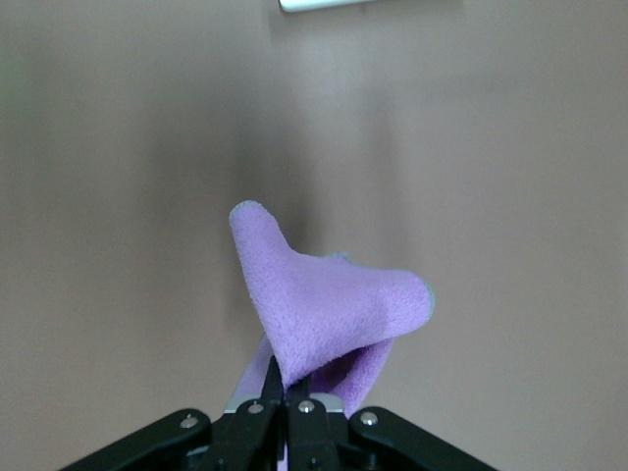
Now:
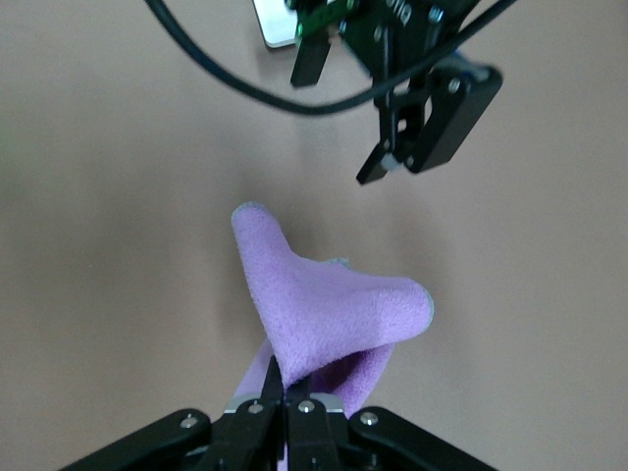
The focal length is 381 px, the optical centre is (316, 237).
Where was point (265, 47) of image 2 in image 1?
[279, 10]
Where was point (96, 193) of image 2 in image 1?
[97, 140]
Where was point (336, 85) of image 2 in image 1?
[345, 53]
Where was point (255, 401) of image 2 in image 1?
on the gripper
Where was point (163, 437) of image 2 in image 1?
on the gripper
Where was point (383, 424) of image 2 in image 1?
on the gripper
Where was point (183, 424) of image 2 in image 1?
on the gripper
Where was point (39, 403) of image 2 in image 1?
[25, 339]
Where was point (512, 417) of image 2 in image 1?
[484, 400]
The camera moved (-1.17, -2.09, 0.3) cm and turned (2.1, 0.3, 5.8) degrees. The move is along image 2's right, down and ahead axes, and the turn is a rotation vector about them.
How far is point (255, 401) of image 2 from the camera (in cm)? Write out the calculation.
In image 1: it moves with the camera, so can't triangulate
Estimated depth ≈ 12.0 cm
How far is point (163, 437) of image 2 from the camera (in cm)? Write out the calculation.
In image 1: it moves with the camera, so can't triangulate
Estimated depth ≈ 10.2 cm
